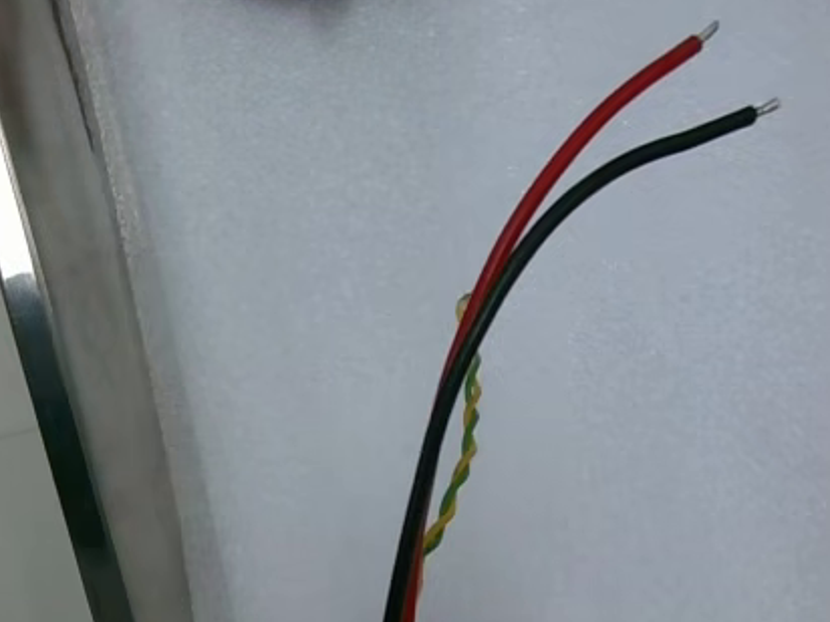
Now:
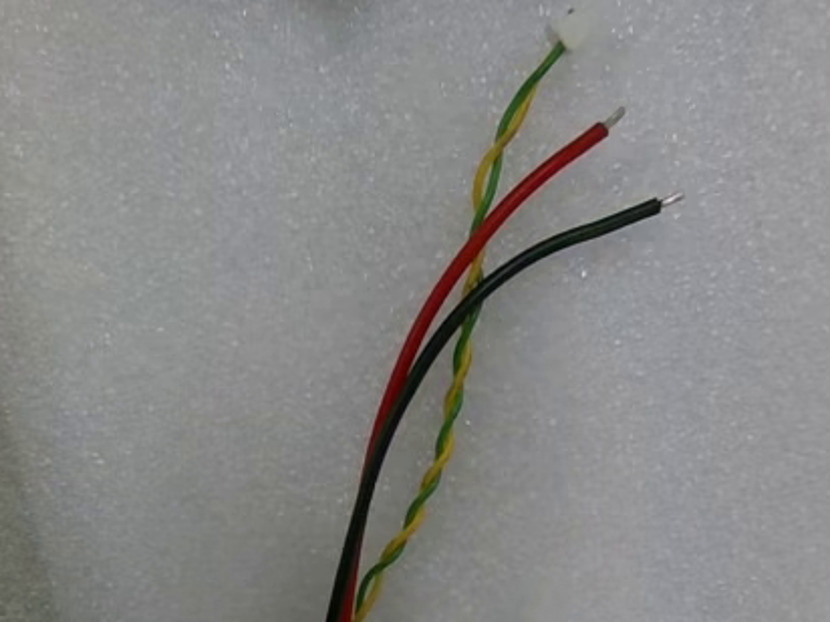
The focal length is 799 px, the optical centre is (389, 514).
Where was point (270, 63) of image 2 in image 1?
[290, 60]
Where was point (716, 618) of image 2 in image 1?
[551, 380]
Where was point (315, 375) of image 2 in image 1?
[316, 235]
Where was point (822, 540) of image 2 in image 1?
[615, 330]
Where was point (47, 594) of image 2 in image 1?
[174, 366]
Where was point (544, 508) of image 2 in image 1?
[445, 311]
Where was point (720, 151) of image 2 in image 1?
[539, 93]
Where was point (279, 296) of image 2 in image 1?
[296, 190]
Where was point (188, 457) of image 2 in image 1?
[248, 285]
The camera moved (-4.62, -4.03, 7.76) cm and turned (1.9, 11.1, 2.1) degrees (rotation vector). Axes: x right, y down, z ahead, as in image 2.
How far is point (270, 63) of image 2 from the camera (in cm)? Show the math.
Match in image 1: (290, 60)
Lens distortion: small
Without the rotation = (290, 60) rotated by (-1.9, -11.1, -2.1) degrees = (113, 82)
Disparity in x = 113 - 270 = -157 px
Pixels from centre = 113 - 389 = -276 px
Depth = (focal length × move right - pixels from centre × move ahead) / disparity = (799 × (-4.62) - (-276) × 7.76) / (-157) = (-3691.38 - (-2141.76)) / (-157) = -1549.62 / (-157) = 9.9 cm
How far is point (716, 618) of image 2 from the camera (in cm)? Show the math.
Match in image 1: (551, 380)
Lens distortion: small
Without the rotation = (551, 380) rotated by (-1.9, -11.1, -2.1) degrees = (389, 407)
Disparity in x = 389 - 716 = -327 px
Pixels from centre = 389 - 389 = 0 px
Depth = (focal length × move right - pixels from centre × move ahead) / disparity = (799 × (-4.62) - 0 × 7.76) / (-327) = (-3691.38 - 0) / (-327) = -3691.38 / (-327) = 11.3 cm
